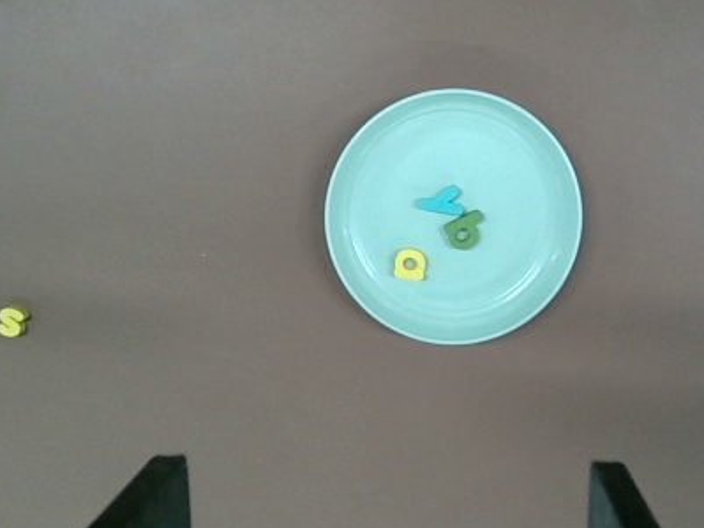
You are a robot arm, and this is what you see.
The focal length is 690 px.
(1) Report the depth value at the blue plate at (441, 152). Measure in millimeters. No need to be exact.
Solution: ~536 mm
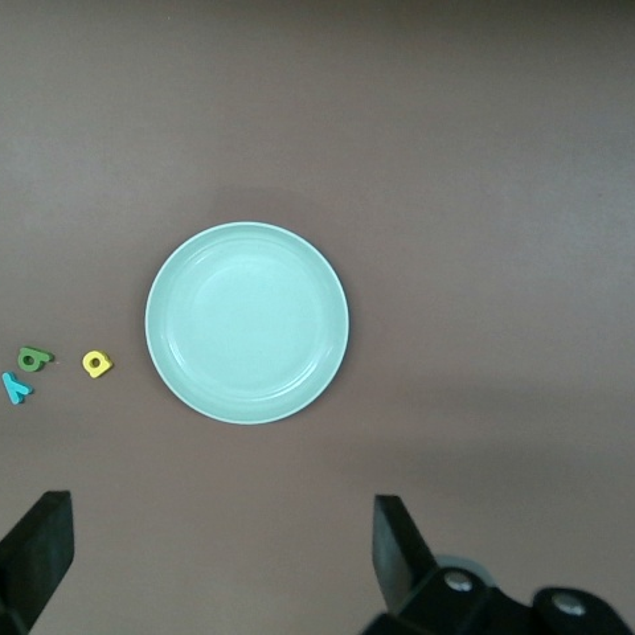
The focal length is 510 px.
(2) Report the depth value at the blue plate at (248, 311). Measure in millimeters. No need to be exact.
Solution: ~515 mm
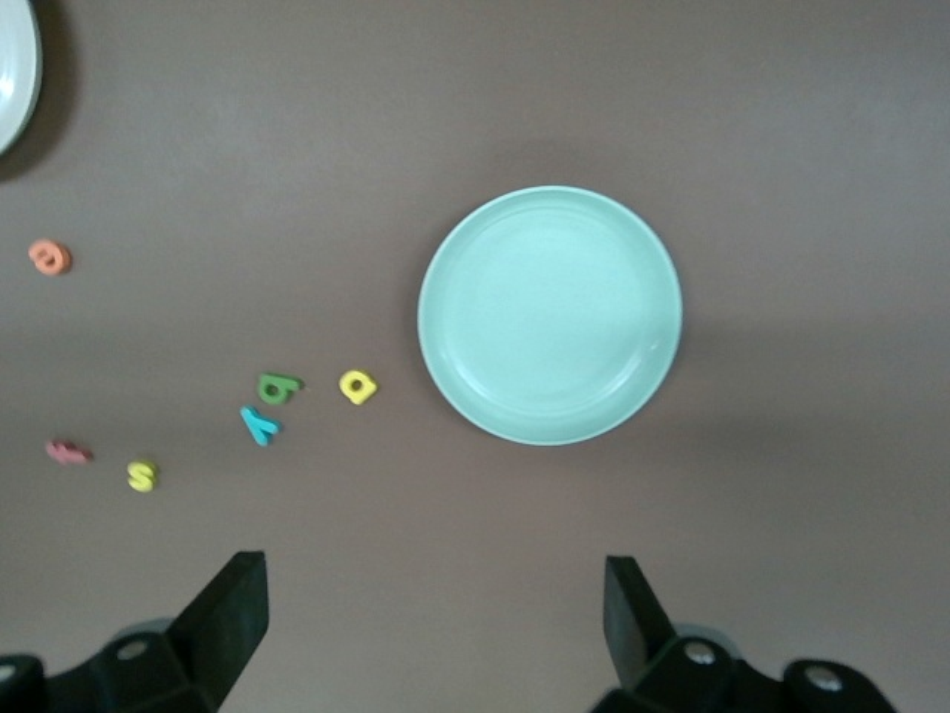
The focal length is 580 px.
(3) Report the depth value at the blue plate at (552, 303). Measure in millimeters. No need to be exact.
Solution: ~450 mm
